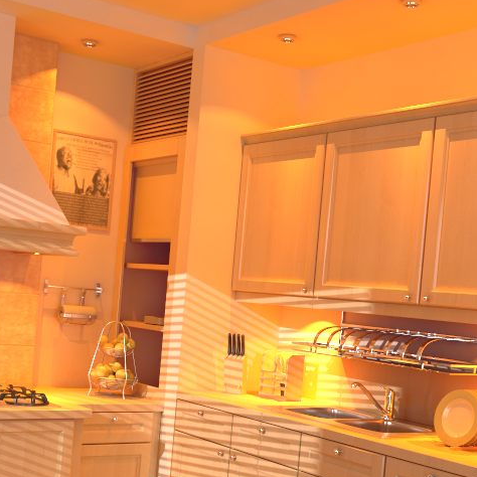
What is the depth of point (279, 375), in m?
4.220
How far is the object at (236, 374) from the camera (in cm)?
431.2
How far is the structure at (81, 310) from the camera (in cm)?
464.1
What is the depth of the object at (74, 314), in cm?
463.2
